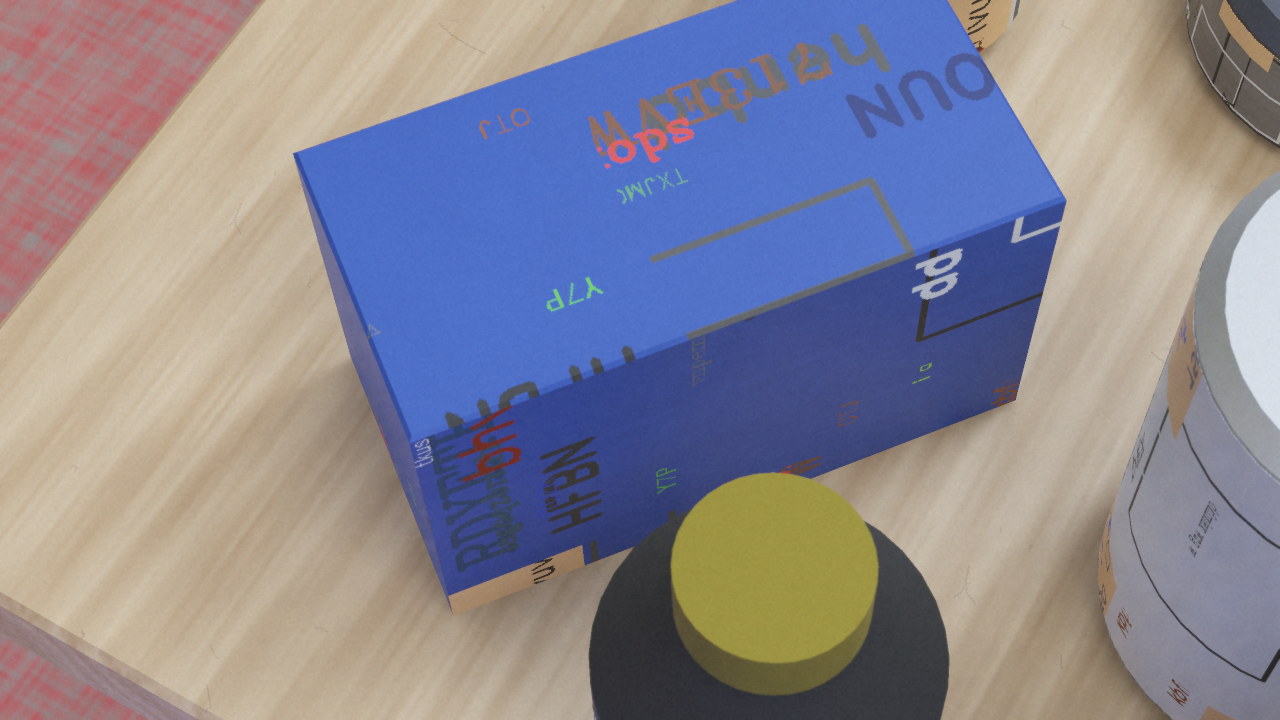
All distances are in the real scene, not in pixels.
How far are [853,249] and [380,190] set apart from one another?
0.280 feet

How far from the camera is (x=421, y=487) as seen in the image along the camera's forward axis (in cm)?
40.0

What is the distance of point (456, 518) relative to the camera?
41.6 cm

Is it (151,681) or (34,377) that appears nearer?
(151,681)

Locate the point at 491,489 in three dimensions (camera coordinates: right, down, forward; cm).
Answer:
(-2.7, 2.3, 41.1)

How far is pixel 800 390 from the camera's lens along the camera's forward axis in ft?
1.402

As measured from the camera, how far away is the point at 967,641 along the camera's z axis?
447 mm

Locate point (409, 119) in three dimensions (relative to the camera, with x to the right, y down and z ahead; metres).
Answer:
(-0.042, -0.044, 0.416)

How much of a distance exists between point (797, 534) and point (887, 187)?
0.314ft

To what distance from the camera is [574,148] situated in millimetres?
412

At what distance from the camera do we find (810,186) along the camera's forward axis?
16.01 inches

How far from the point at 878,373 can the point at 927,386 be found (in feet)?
0.059

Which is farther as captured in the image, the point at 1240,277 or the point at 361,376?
the point at 361,376

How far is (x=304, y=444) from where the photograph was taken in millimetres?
472

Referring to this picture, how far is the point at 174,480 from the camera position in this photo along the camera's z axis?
18.45 inches

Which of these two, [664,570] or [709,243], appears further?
[709,243]

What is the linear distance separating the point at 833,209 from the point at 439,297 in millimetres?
72
